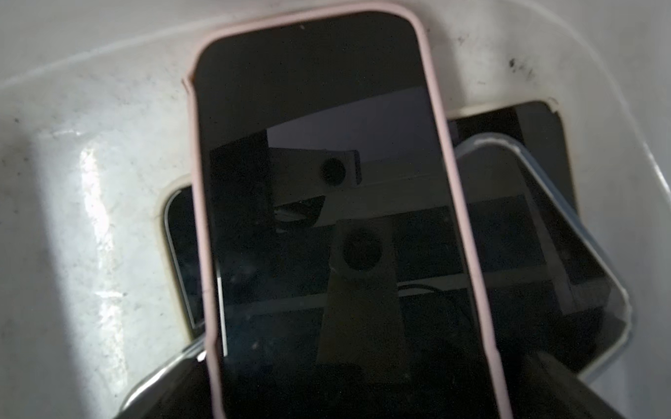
The picture puts the spot at column 104, row 289 at a depth of 13.0 centimetres.
Of the spot at column 480, row 409 and the spot at column 75, row 113, the one in front from the camera's view is the spot at column 480, row 409.
The actual distance between the spot at column 15, row 144 and the spot at column 104, row 289 is close to 5.4 centimetres.
